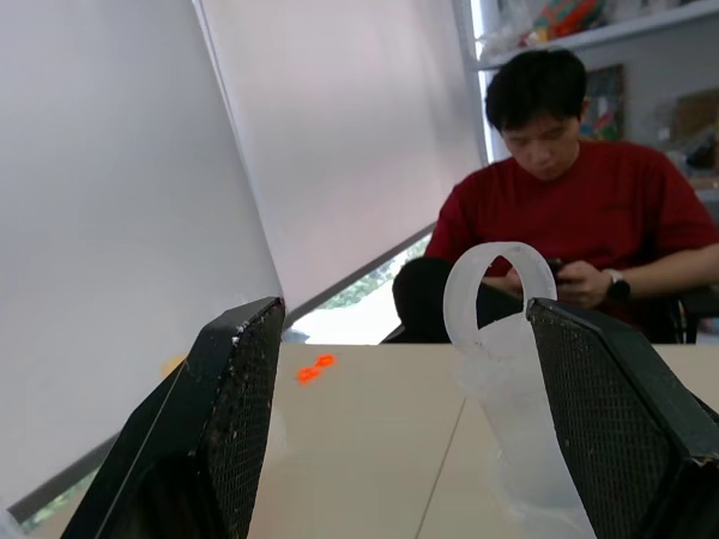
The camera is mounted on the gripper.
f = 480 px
Distance of the red shirt at pixel x=579, y=220 from the lens (metres)? No need to be exact. -> approximately 0.99 metres
Depth ordering question: pixel x=164, y=49 in front of pixel x=612, y=389 relative to the camera? Answer yes or no. -> no
please estimate depth for pixel x=316, y=294
[metres] No need to be exact. -> approximately 1.11 metres
pixel x=718, y=147 further than 0.7 metres from cam
Answer yes or no. -> yes
the depth at pixel x=708, y=7 (metres)? No need to be exact. -> approximately 1.15 metres
Camera-to-pixel x=243, y=106 range (metres)? No need to be exact. -> approximately 0.96 metres
Pixel x=670, y=185 closer than 0.56 metres to the lens? Answer yes or no. -> no
